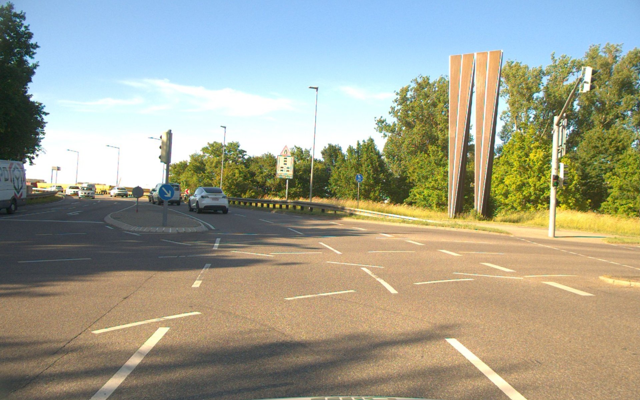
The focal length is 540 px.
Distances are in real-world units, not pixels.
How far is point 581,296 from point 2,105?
35915mm

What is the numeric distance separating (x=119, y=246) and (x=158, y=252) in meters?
1.51

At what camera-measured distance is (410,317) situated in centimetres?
713

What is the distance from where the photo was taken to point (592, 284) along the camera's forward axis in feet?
34.1

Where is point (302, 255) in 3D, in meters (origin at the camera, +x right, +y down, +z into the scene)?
(-0.44, 1.39, 14.12)

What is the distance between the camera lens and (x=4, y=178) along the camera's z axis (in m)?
25.8

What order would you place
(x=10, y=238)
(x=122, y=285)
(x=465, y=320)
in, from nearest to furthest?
(x=465, y=320)
(x=122, y=285)
(x=10, y=238)

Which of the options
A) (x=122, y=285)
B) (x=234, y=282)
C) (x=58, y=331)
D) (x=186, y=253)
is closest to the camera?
(x=58, y=331)

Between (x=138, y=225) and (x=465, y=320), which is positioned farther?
(x=138, y=225)

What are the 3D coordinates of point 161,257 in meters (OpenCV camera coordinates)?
(-3.69, 1.29, 12.61)

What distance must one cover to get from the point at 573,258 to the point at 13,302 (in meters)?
14.8

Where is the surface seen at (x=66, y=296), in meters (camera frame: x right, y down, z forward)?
(-3.64, 1.33, 7.79)

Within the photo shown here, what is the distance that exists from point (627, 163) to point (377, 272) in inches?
2599

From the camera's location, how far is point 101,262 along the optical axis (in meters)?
11.3

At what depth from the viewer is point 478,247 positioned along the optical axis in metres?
18.1

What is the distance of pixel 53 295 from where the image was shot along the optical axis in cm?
790

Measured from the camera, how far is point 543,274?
11697mm

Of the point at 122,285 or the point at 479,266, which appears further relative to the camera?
the point at 479,266

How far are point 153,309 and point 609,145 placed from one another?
78.4 m

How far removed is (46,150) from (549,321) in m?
49.5

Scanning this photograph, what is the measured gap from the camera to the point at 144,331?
6.07 m

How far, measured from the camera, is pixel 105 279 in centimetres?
936

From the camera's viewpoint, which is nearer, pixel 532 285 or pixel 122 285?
pixel 122 285
